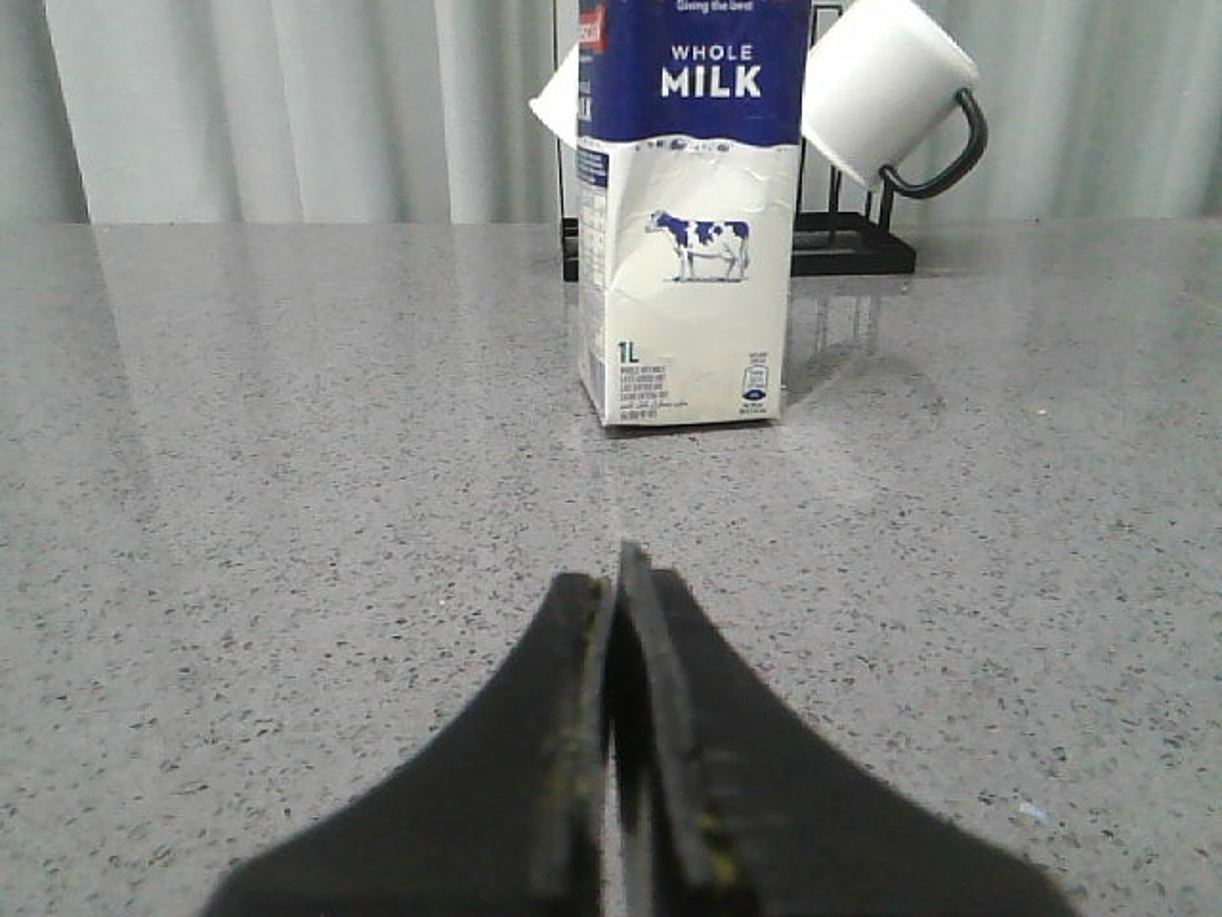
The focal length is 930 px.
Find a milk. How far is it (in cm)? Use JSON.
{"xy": [690, 86], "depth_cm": 32.4}
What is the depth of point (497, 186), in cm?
75.0
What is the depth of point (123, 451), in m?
0.36
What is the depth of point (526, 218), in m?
0.77
